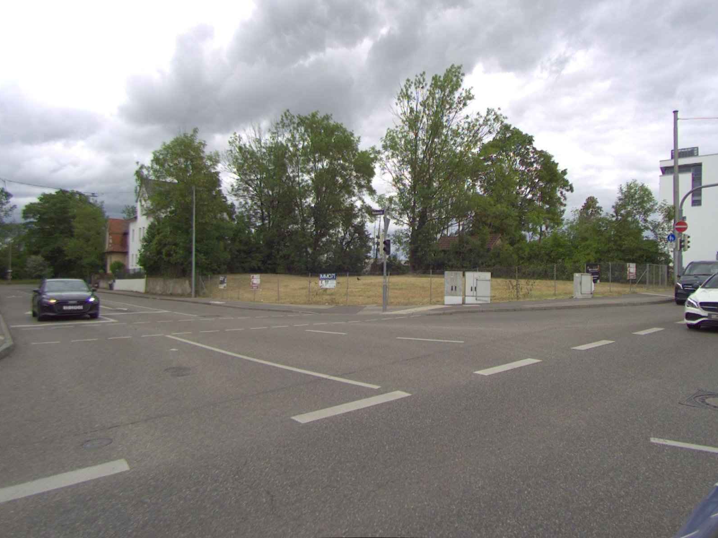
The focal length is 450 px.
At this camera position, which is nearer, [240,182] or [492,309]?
[492,309]

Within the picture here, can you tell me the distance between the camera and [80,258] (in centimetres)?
7165

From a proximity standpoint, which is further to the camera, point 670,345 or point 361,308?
point 361,308

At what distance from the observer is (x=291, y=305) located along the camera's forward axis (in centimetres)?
2124

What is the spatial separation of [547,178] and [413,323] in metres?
44.1

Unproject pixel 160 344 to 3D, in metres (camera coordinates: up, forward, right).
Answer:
(-1.41, 8.74, -3.83)

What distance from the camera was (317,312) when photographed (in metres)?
18.6

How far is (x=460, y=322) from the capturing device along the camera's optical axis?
41.8ft

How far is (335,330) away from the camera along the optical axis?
36.3ft

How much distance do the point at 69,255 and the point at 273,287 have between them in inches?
2095

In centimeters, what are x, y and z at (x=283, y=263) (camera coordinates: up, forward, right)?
(53, 4339, -726)

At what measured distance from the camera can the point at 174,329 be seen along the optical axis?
11634mm

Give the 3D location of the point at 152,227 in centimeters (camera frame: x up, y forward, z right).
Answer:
(392, 4410, -2017)

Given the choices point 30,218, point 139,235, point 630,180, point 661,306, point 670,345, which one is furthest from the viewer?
point 30,218

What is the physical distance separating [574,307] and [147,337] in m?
14.4

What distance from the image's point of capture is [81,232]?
229ft

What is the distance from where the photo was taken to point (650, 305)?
653 inches

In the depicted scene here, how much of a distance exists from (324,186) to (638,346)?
3567 cm

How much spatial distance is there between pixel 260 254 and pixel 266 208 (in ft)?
15.0

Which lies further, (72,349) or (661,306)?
(661,306)

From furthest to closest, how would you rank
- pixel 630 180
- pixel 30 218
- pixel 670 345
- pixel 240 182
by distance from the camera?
pixel 30 218
pixel 240 182
pixel 630 180
pixel 670 345

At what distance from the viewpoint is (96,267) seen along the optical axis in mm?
69643

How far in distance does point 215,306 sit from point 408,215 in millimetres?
19001
